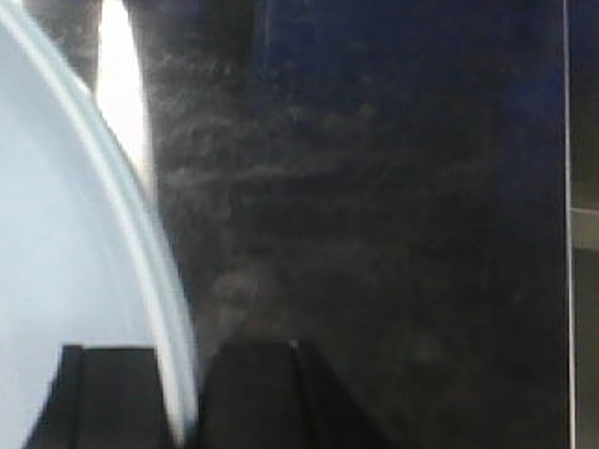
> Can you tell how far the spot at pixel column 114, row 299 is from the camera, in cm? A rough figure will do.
14 centimetres
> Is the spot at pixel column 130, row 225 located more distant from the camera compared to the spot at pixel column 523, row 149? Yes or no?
no
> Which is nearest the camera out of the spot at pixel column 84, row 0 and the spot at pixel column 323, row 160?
the spot at pixel column 323, row 160
